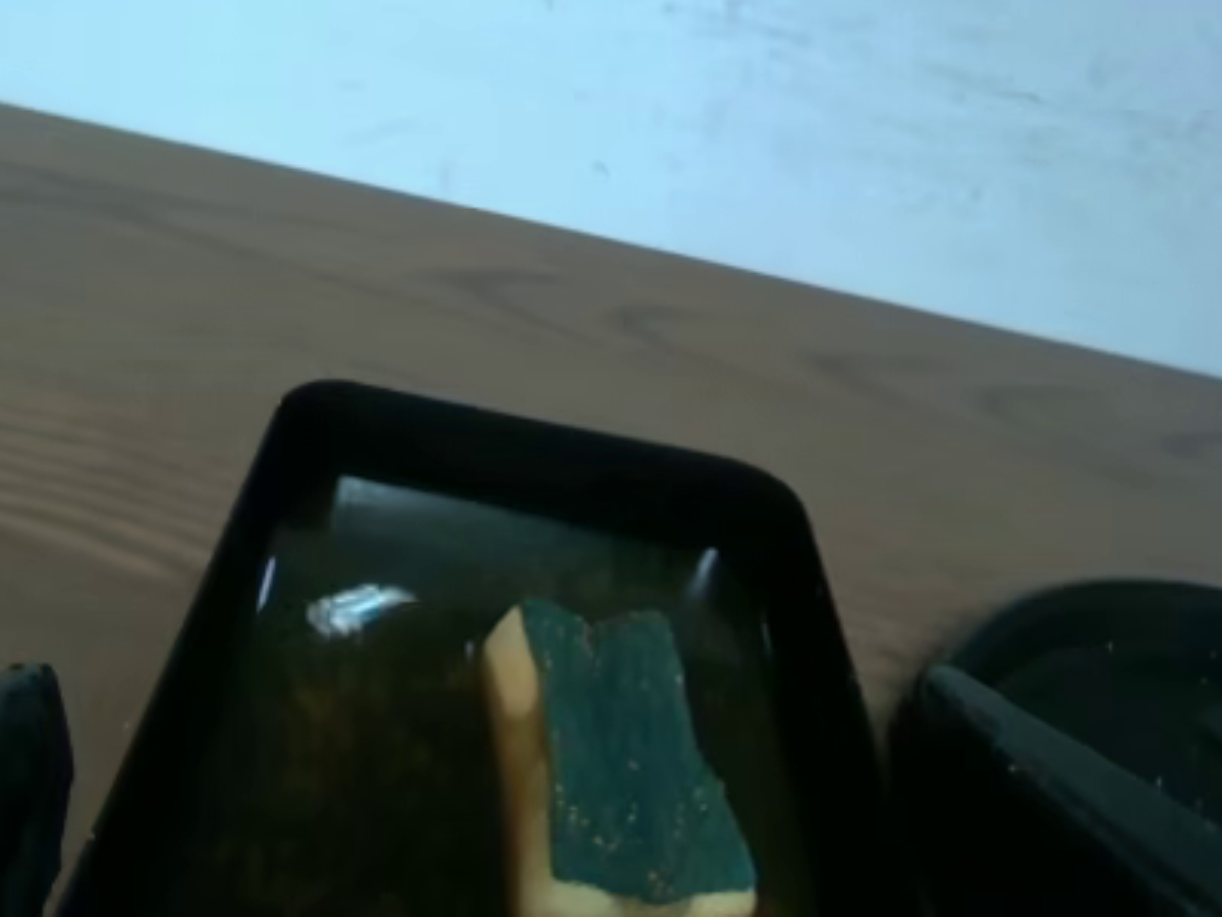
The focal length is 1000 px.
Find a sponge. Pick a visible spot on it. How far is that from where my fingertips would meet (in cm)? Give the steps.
Where the fingertips would meet: pixel (474, 719), depth ~ 9.5 cm
Sponge: pixel (621, 835), depth ~ 23.6 cm
Ahead = object depth - fingertip depth = 23.6 - 9.5 = 14.1 cm
Right of the fingertips ~ 3.4 cm
Down from the fingertips ~ 7.8 cm
Distance = sqrt(ahead**2 + right**2 + down**2) = sqrt(14.1**2 + 3.4**2 + 7.8**2) = 16.5 cm
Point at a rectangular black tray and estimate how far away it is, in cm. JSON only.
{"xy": [303, 796], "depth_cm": 25.8}
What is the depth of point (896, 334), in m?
0.581
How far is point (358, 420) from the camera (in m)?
0.354
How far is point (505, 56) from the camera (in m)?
0.565
